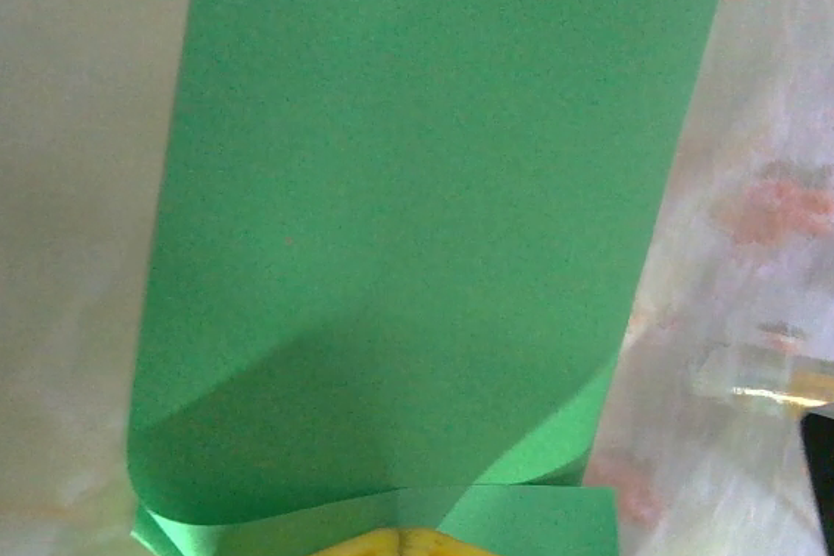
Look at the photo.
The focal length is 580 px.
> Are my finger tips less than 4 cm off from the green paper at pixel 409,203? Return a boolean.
False
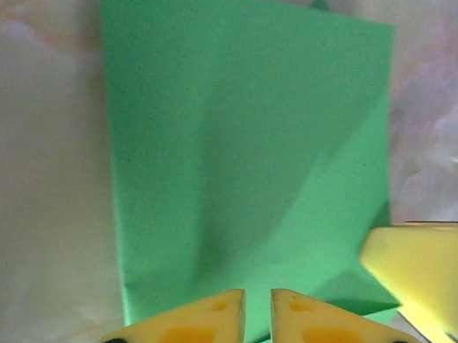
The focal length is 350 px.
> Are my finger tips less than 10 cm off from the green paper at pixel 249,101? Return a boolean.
True
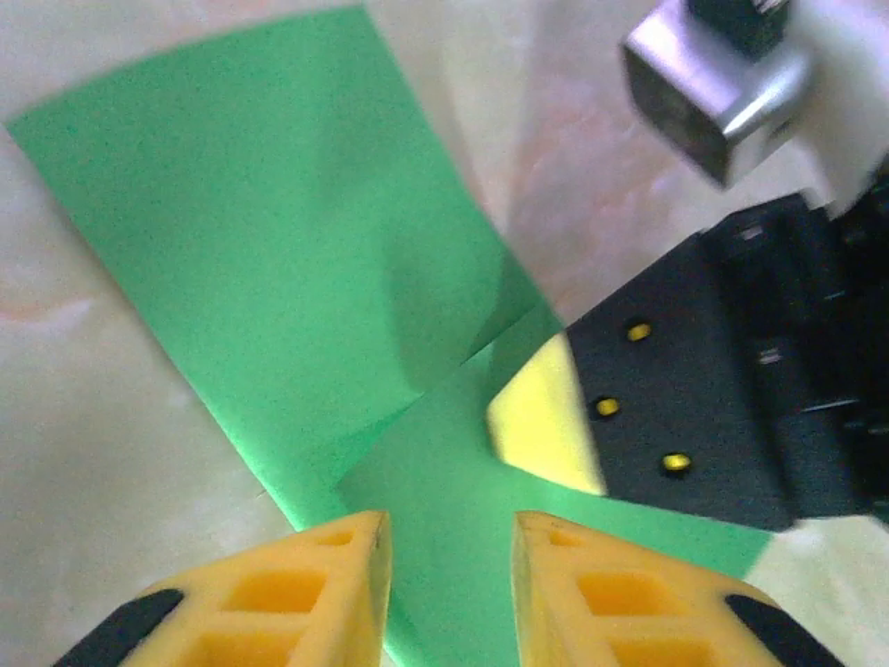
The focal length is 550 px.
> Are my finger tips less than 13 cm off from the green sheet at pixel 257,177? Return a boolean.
True
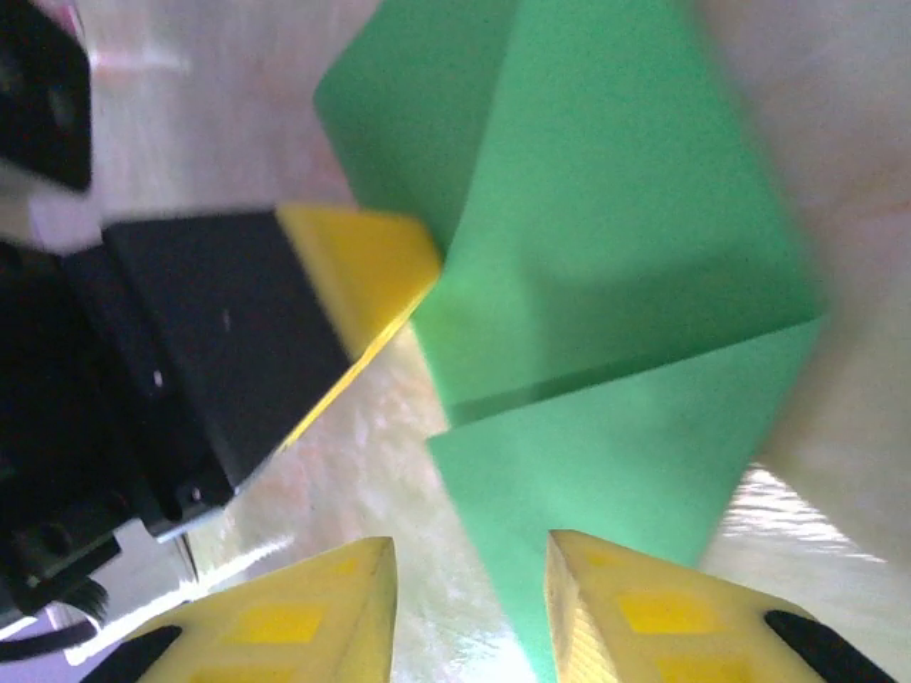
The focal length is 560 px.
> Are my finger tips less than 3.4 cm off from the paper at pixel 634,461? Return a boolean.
False
